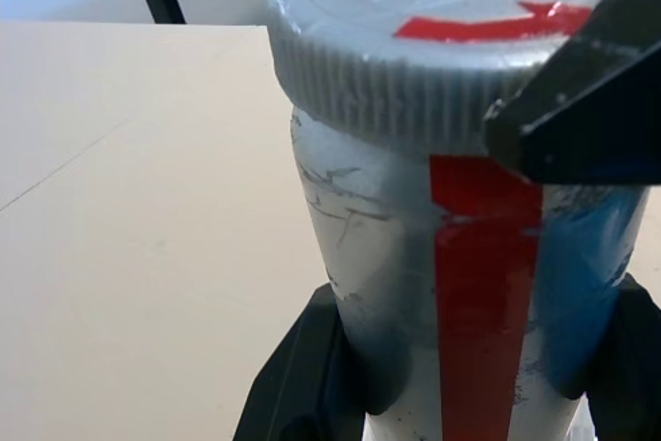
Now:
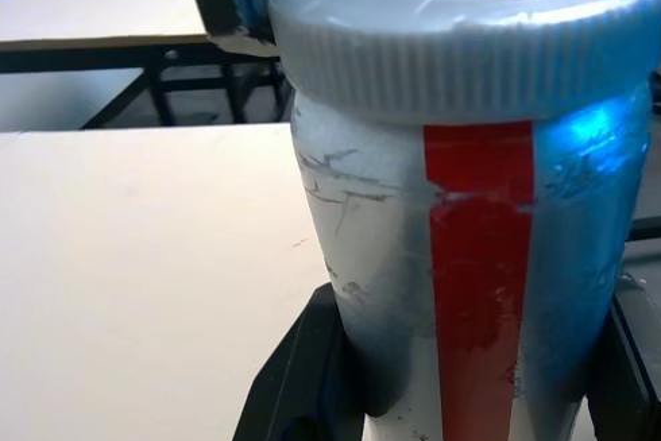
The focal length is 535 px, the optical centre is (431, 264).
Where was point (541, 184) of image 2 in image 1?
moved
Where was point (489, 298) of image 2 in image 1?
moved
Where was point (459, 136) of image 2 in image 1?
moved
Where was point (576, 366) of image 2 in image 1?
on the gripper
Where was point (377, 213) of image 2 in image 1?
moved
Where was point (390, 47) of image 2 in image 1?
moved
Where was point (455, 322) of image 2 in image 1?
moved
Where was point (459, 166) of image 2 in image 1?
moved
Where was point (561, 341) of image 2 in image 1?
on the gripper
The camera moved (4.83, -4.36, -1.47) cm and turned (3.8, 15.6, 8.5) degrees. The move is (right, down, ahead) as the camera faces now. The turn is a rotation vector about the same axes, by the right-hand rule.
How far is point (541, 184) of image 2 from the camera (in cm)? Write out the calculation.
Match in image 1: it moved, so can't triangulate
Estimated depth ≈ 7.3 cm
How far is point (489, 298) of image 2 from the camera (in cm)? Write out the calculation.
Match in image 1: it moved, so can't triangulate
Estimated depth ≈ 8.4 cm
